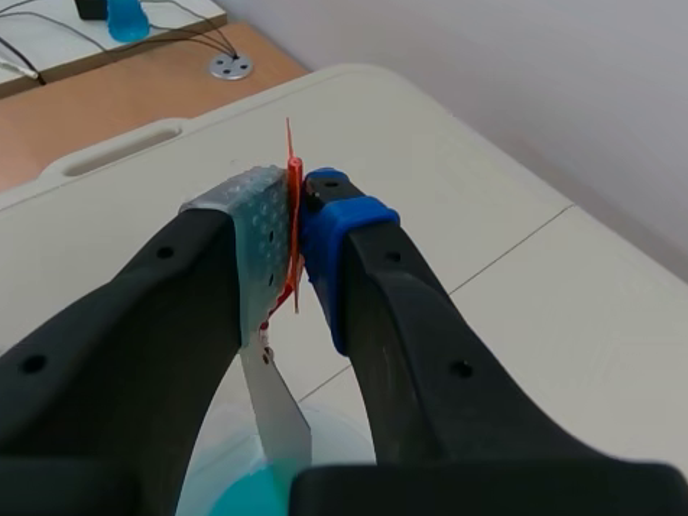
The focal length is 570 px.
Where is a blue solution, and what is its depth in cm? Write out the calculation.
Pixel: (129, 25)
Opposite edges: (107, 17), (143, 10)
Size in the image = √((143 − 107)² + (17 − 10)²) = 37 px
Actual size ≈ 6.0 cm
Depth = focal length × actual size / size in the image = 570 × 6.0 / 37 = 92.4 cm
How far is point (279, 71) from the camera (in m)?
0.943
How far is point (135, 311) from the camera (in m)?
0.075
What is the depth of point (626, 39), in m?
0.520
